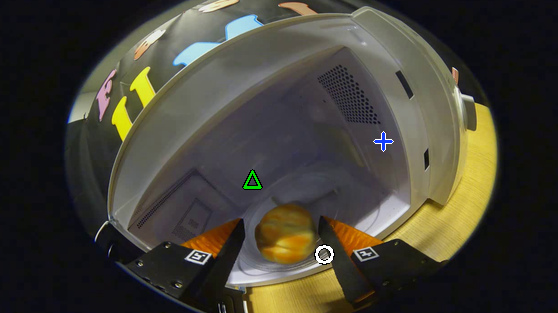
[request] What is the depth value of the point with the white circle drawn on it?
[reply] 11.7 centimeters.
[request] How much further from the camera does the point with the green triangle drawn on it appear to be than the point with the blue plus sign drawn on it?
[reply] 18.0 centimeters.
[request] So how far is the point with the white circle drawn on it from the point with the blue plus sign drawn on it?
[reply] 13.9 centimeters.
